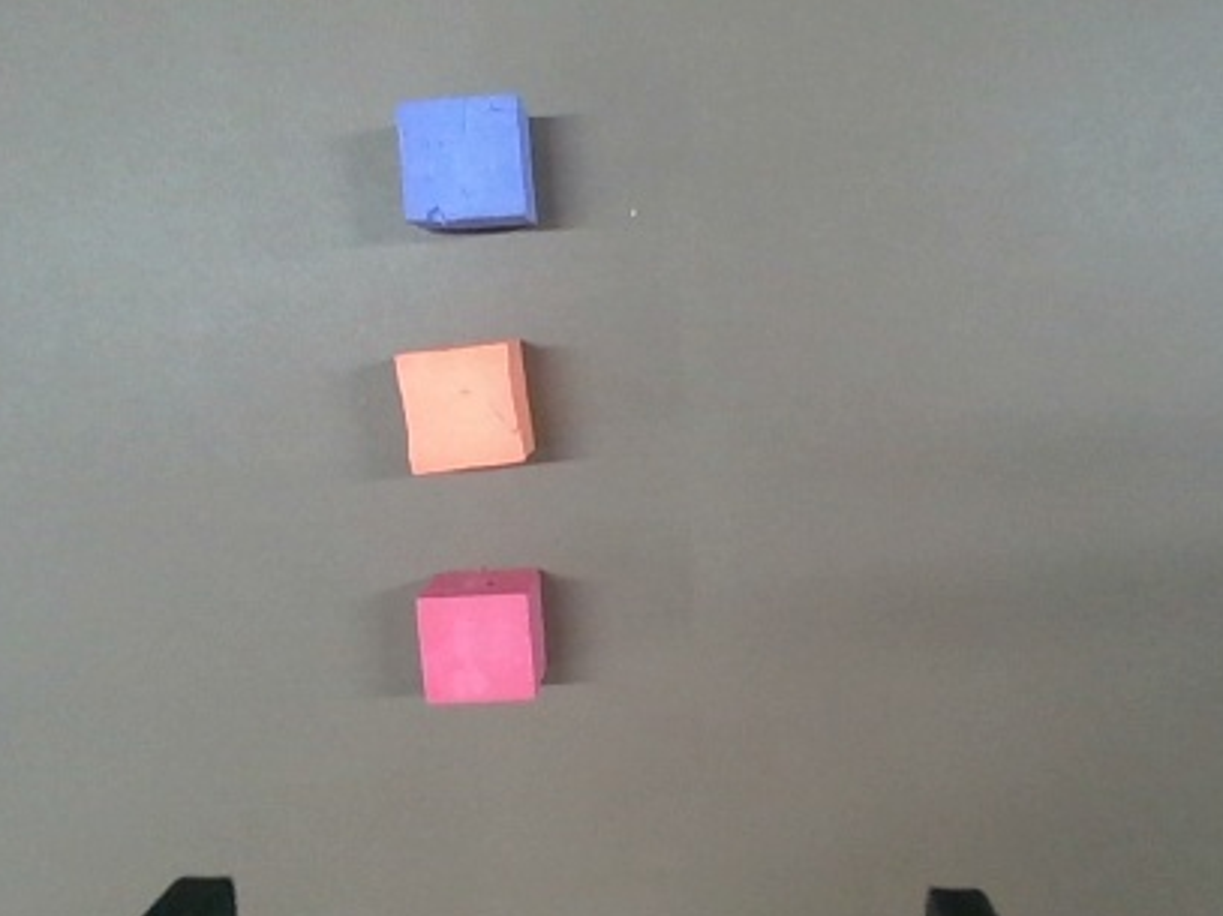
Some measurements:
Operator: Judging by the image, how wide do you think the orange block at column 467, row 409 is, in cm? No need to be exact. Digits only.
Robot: 6
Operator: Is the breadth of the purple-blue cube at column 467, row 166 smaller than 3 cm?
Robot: no
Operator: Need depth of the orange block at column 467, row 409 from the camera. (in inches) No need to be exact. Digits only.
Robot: 23
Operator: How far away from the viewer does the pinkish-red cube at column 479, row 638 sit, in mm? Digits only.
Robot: 619
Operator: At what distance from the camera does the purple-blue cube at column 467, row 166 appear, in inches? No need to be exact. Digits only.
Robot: 23
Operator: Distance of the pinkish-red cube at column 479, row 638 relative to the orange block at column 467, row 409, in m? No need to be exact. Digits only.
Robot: 0.12
